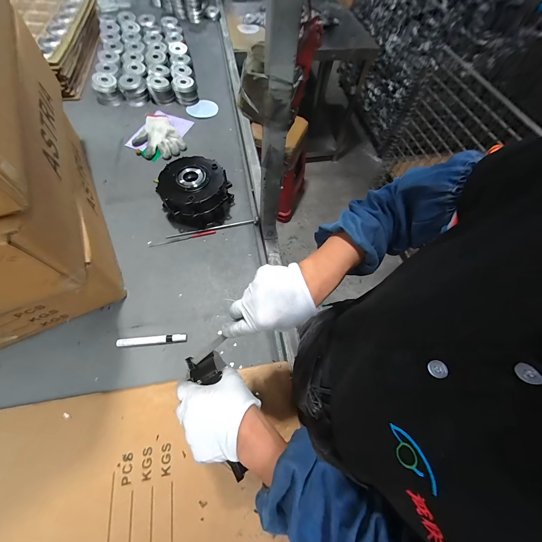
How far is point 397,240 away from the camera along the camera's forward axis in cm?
33.1

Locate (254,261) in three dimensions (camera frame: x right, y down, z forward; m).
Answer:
(-0.044, -0.025, 0.641)

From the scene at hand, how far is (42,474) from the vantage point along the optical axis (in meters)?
0.420

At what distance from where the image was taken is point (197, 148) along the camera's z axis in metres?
0.862

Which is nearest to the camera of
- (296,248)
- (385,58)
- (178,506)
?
(178,506)

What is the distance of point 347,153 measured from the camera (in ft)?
6.703

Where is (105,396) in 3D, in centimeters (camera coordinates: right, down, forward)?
(-32.1, 24.3, 47.7)

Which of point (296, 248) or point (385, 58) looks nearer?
point (296, 248)

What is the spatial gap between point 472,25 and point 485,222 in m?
2.505

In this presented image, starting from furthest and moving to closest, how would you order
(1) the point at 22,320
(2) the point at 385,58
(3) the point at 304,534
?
1. (2) the point at 385,58
2. (1) the point at 22,320
3. (3) the point at 304,534

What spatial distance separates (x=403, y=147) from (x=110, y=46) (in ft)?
5.108

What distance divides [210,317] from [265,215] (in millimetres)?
298

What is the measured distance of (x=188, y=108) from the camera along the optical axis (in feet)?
3.037

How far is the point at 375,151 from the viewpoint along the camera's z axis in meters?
2.022

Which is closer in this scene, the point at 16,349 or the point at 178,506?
the point at 178,506

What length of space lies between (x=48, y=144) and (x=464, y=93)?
1608 mm

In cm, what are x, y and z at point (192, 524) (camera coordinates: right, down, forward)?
(-12.8, 41.4, 40.3)

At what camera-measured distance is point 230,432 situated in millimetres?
282

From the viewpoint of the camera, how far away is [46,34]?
2.889 feet

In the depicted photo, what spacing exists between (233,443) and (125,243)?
0.561m

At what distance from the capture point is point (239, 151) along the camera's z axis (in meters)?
0.837

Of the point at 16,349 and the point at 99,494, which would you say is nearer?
the point at 99,494

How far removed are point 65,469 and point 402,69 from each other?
8.193ft
